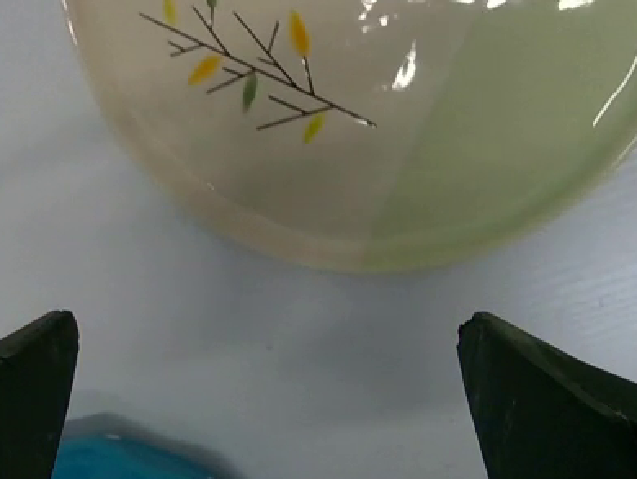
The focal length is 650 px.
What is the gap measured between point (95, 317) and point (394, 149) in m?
0.14

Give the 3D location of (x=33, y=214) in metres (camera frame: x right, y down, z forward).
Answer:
(-0.119, -0.010, 0.261)

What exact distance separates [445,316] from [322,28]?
112mm

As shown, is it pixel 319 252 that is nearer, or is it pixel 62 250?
pixel 319 252

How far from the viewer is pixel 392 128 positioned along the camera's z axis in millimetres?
220

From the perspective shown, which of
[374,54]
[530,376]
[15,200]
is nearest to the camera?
[530,376]

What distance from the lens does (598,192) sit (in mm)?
219

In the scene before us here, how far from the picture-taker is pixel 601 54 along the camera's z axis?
202 millimetres

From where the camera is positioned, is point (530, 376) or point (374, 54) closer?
point (530, 376)

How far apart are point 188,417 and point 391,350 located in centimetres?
9.4

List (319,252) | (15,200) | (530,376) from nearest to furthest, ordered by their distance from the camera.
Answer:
1. (530,376)
2. (319,252)
3. (15,200)

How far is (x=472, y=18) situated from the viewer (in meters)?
0.21

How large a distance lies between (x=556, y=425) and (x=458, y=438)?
0.16 m

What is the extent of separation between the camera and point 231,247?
0.25 meters

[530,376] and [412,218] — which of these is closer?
[530,376]

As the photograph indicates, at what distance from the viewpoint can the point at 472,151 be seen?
0.22m

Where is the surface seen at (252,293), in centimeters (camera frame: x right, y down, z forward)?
(-2.6, 2.1, 25.2)

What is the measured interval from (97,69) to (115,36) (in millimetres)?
14

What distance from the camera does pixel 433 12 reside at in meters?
0.21

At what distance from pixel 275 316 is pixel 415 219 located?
2.68 inches

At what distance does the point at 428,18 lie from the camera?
8.21 inches

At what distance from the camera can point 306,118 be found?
0.738ft

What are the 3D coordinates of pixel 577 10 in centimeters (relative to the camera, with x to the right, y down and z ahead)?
(7.9, -7.0, 20.0)
